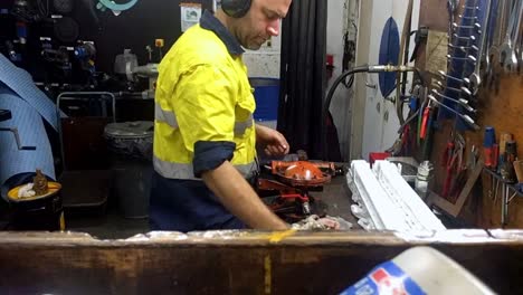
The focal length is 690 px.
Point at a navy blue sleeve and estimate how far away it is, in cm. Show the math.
Location: (211, 155)
Endpoints: (192, 165), (235, 143)
Size in the image = √((235 − 192)² + (165 − 143)²) = 48 px
Physical size ≈ 16.8 cm
Depth = focal length × physical size ÷ size in the image = 690 × 16.8 ÷ 48 = 241.5 cm
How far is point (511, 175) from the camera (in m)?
2.595
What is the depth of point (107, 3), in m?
5.099
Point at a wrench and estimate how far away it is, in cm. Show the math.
Location: (456, 113)
Endpoints: (428, 95), (479, 127)
Size in the image = √((479 − 428)² + (127 − 95)²) = 60 px
Physical size ≈ 24.9 cm
Depth = focal length × physical size ÷ size in the image = 690 × 24.9 ÷ 60 = 286.4 cm
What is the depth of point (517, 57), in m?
2.554
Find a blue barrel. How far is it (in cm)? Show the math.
Location: (266, 98)
Endpoints: (265, 78), (267, 120)
Size in the image = √((267 − 265)² + (120 − 78)²) = 42 px
Physical size ≈ 27.7 cm
Depth = focal length × physical size ÷ size in the image = 690 × 27.7 ÷ 42 = 455.1 cm
